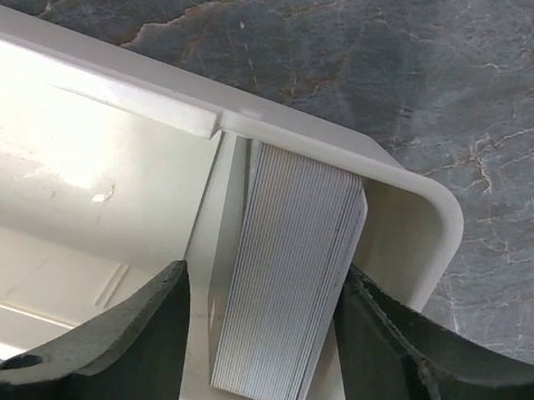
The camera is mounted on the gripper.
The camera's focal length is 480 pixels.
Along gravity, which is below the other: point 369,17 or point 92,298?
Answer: point 369,17
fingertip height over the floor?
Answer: 1.9 in
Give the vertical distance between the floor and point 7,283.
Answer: 1.3 in
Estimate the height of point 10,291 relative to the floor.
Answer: 1.4 in
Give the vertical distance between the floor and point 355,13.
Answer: 0.0 in
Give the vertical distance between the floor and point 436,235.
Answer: 2.8 in
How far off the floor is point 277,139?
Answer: 2.6 in
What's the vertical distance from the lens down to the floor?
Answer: 7.0 in
